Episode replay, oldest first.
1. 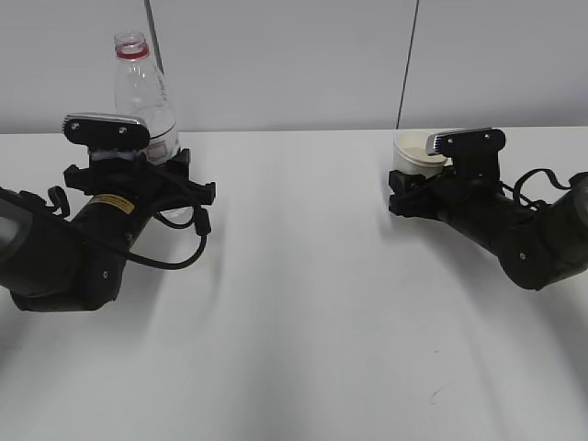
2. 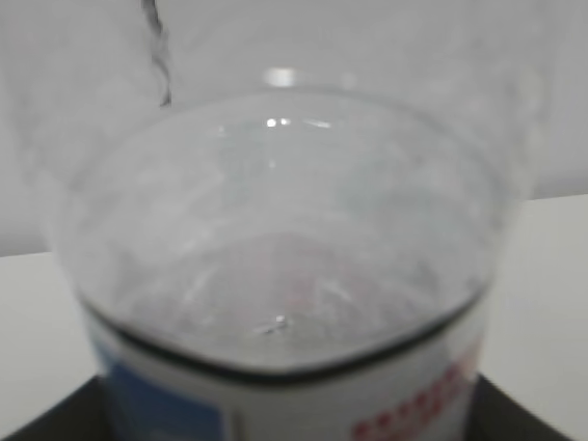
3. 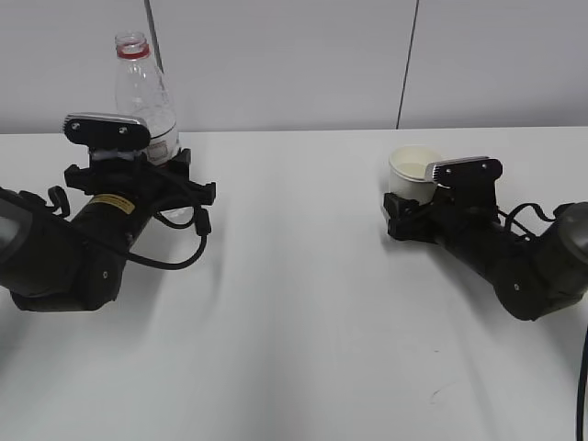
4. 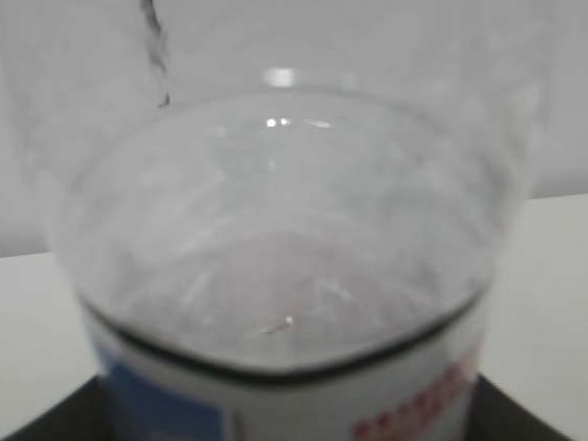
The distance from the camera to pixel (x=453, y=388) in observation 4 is 9 centimeters.
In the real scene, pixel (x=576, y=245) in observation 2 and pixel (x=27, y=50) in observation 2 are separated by 35 centimeters, point to point.
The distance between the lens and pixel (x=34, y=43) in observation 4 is 28 centimeters.
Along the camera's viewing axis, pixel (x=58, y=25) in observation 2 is 28 centimeters out.
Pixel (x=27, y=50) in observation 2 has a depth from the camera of 28 centimeters.
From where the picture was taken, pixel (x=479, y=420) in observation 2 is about 8 centimeters away.
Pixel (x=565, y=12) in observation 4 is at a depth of 32 centimeters.
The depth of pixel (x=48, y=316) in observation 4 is 29 centimeters.
